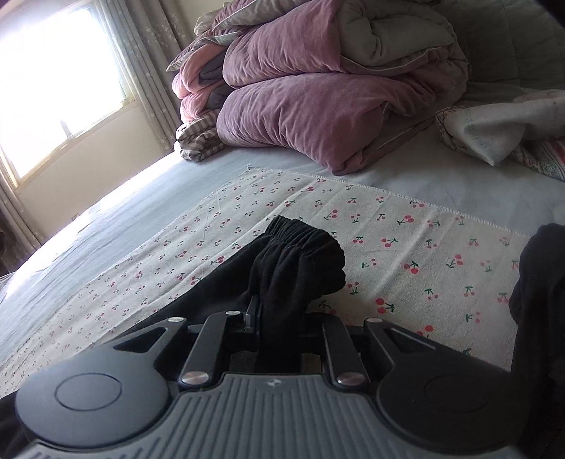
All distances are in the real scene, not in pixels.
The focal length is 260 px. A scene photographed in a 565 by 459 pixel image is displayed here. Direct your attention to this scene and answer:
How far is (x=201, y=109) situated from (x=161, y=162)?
39.5 centimetres

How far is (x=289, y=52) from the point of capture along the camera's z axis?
0.343 metres

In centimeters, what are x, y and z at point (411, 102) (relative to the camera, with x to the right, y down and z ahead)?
(21.7, -21.9, 33.3)

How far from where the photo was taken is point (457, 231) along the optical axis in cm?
19.3

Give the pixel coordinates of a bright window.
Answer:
(53, 70)

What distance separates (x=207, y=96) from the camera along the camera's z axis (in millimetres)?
756

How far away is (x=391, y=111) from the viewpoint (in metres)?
0.368

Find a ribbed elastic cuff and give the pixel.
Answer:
(304,237)

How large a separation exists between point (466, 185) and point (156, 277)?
39.1 centimetres

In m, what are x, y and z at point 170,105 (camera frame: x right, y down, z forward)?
(-0.842, -1.104, 1.825)

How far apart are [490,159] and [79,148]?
2473 mm

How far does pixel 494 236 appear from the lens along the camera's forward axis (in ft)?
0.554

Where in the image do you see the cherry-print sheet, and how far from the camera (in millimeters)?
[406, 247], 205 millimeters

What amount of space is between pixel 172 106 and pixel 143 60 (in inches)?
19.42

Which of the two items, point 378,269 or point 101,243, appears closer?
point 378,269

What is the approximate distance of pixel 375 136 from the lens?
33.0 cm

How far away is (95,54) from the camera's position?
1.483m

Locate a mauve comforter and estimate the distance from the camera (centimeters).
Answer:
(317, 106), 33.0 centimeters

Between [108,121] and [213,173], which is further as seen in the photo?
[108,121]

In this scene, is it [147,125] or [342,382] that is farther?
[147,125]

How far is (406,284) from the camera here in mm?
177
